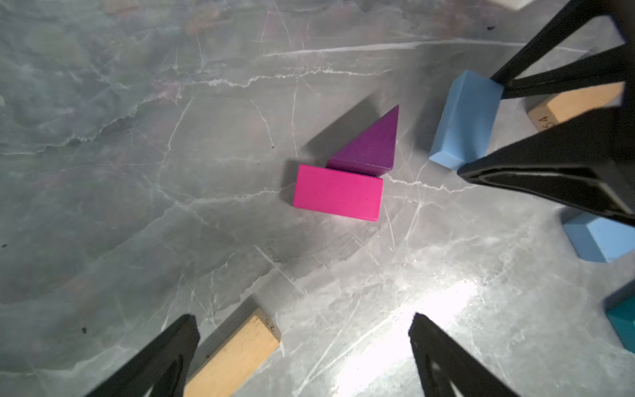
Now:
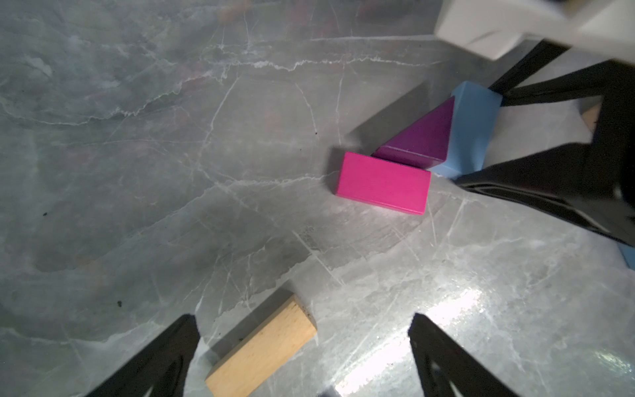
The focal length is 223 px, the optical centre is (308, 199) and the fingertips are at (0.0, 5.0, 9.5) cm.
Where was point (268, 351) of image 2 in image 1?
[232, 367]
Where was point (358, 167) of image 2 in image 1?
[312, 179]
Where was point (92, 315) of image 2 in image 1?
[57, 343]
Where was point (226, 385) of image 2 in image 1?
out of view
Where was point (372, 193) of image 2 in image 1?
[327, 204]
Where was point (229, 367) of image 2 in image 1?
[194, 385]
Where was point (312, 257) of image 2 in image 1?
[275, 269]
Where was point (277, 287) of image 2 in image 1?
[242, 301]
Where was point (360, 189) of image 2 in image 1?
[316, 200]
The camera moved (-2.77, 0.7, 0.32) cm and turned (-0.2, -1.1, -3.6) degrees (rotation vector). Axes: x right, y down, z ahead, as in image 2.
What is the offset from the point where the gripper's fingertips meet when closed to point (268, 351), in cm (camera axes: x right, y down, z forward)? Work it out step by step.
Same point in image 1: (232, 367)
Lens distortion: small
Corrected for the turn = (232, 367) rotated by (0.2, 1.1, 3.6) degrees = (227, 360)
Disparity in x = 227 - 268 = -41 px
Pixels from centre = 227 - 308 = -81 px
Depth = (focal length × move right - pixels from centre × move ahead) / disparity = (223 × (-2.77) - (-81) × 0.32) / (-41) = (-617.71 - (-25.92)) / (-41) = -591.79 / (-41) = 14.4 cm
Right of the camera ≈ -2.5 cm
Down from the camera ≈ 9.2 cm
Offset = (right, down, depth) - fingertips = (-2.5, 9.2, 14.4) - (0.0, 5.0, 9.5) = (-2.5, 4.2, 4.9) cm
Between the fingers? no
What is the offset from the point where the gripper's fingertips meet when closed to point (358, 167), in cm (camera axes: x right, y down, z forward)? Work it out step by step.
Same point in image 1: (312, 179)
Lens distortion: small
Corrected for the turn = (312, 179) rotated by (0.2, 1.1, 3.6) degrees = (318, 179)
Disparity in x = 318 - 358 = -40 px
Pixels from centre = 318 - 308 = 10 px
Depth = (focal length × move right - pixels from centre × move ahead) / disparity = (223 × (-2.77) - 10 × 0.32) / (-40) = (-617.71 - 3.2) / (-40) = -620.91 / (-40) = 15.5 cm
Right of the camera = (x - centre x) × depth / focal length = (358 - 308) × 15.5 / 223 = 3.5 cm
Down from the camera = (y - centre y) × depth / focal length = (167 - 199) × 15.5 / 223 = -2.2 cm
Offset = (right, down, depth) - fingertips = (3.5, -2.2, 15.5) - (0.0, 5.0, 9.5) = (3.5, -7.2, 6.0) cm
Between the fingers? no
